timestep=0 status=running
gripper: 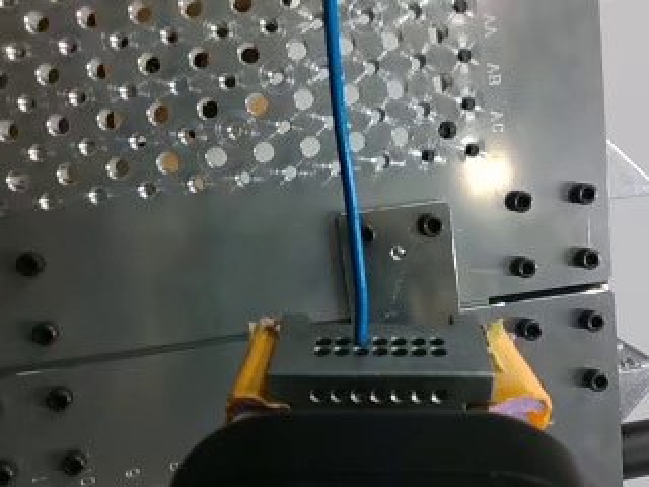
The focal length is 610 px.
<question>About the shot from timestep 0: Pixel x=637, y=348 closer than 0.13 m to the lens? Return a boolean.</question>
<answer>False</answer>
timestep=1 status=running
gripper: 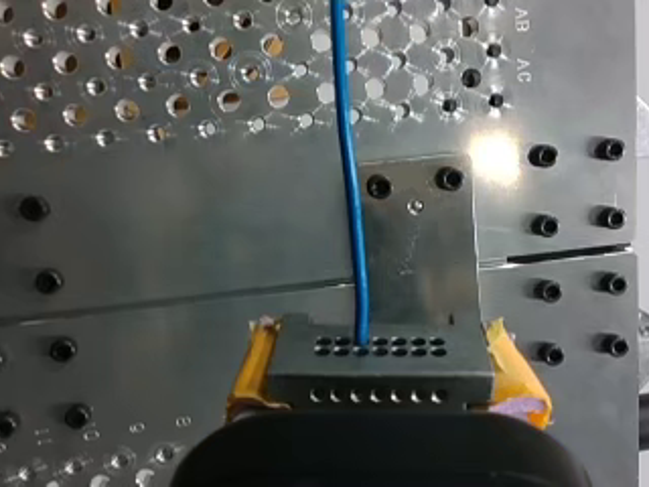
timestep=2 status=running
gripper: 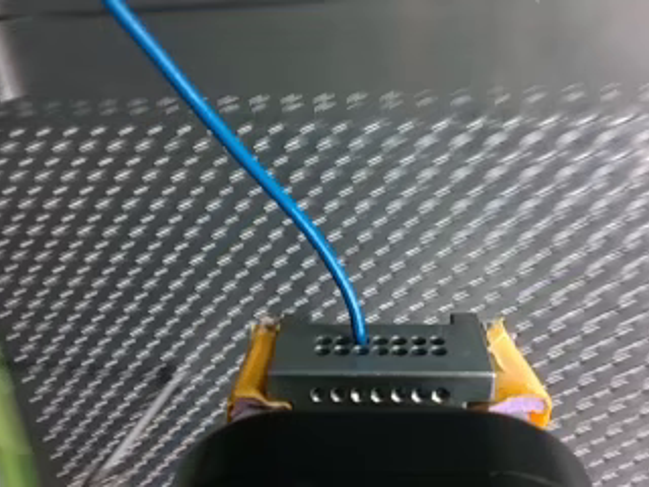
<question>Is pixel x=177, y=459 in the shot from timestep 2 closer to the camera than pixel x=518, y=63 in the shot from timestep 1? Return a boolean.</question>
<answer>False</answer>
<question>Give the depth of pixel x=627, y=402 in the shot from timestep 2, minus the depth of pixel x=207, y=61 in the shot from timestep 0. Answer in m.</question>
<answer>0.132</answer>
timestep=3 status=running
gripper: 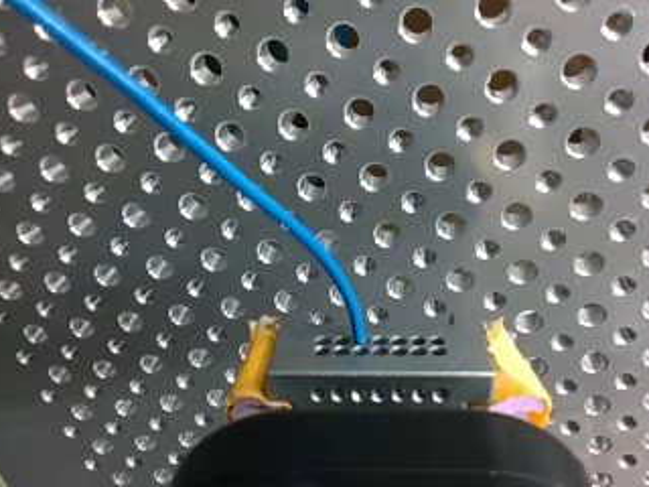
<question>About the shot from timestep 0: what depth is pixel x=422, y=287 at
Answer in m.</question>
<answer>0.268</answer>
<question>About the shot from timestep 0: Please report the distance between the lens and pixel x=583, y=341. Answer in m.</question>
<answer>0.281</answer>
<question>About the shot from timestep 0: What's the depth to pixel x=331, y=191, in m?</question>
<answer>0.266</answer>
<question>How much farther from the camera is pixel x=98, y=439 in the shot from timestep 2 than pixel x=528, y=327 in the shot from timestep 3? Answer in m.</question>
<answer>0.318</answer>
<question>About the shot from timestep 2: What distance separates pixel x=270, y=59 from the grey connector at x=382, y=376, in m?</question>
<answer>0.288</answer>
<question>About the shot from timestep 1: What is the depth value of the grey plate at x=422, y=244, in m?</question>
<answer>0.259</answer>
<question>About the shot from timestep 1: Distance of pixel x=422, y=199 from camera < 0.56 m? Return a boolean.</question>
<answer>True</answer>
